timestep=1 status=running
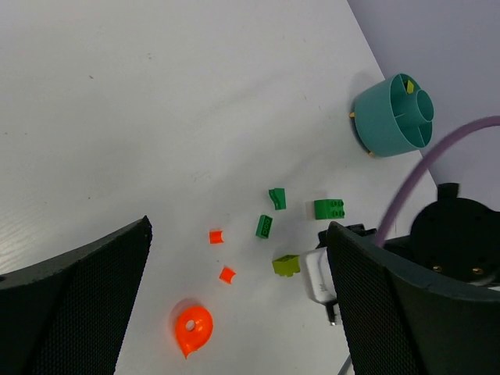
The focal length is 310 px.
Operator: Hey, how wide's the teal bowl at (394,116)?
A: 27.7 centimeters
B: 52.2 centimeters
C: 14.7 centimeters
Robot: C: 14.7 centimeters
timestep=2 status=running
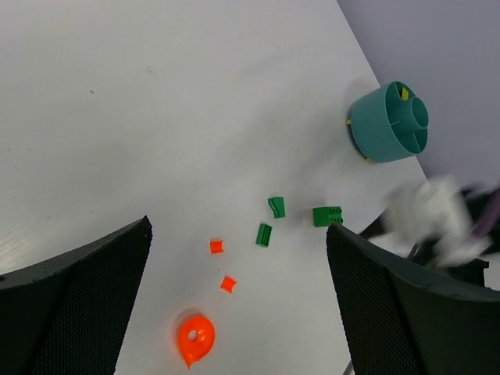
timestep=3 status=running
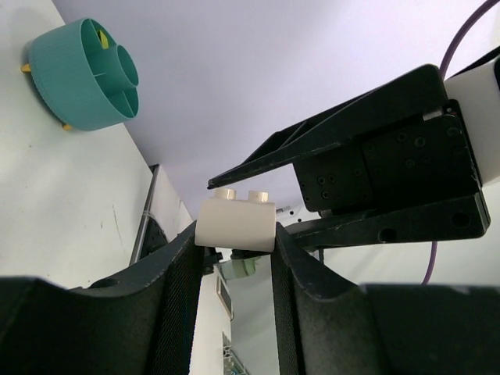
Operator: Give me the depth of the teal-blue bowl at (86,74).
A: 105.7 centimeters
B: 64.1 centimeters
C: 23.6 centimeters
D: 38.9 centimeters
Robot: D: 38.9 centimeters
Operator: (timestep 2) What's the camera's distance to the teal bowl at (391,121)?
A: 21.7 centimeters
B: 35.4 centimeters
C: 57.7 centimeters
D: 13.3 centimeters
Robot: C: 57.7 centimeters
